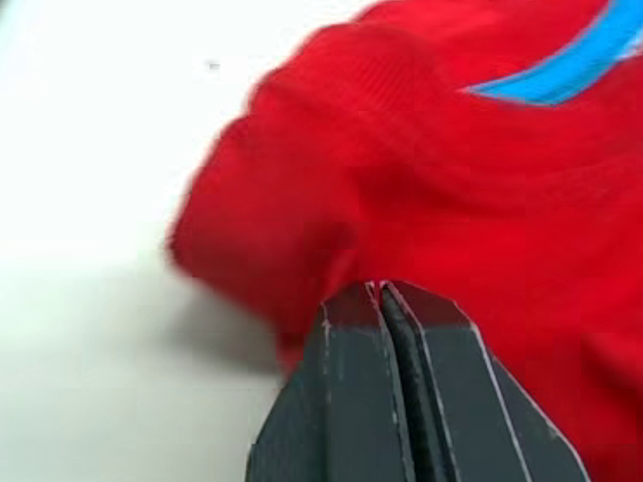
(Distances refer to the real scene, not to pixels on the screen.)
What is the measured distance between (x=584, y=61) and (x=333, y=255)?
7.1cm

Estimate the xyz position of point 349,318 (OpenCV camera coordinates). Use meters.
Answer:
(0.003, 0.008, 0.073)

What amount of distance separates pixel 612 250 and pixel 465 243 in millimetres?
23

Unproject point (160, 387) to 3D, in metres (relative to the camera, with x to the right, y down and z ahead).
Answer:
(-0.026, 0.023, 0.108)

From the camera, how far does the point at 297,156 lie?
0.099 metres

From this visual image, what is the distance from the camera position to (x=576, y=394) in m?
0.094

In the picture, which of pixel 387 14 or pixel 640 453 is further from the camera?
pixel 387 14

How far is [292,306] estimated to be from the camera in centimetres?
10.0

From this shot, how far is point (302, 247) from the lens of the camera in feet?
0.311

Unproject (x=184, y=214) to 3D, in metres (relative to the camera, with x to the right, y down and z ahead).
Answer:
(-0.021, -0.004, 0.103)

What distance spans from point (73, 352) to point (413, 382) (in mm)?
68

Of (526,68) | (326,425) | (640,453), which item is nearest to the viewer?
(326,425)

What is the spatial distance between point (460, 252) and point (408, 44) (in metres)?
0.037

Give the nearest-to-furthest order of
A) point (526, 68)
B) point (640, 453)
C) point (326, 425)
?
point (326, 425) → point (640, 453) → point (526, 68)

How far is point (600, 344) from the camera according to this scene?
9.5 centimetres

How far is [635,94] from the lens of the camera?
0.127 metres

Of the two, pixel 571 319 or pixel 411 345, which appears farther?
pixel 571 319

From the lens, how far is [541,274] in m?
0.104

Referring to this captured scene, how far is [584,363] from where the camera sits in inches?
3.76

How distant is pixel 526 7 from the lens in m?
0.146

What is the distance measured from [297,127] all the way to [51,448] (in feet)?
0.205

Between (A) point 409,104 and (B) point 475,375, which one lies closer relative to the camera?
(B) point 475,375
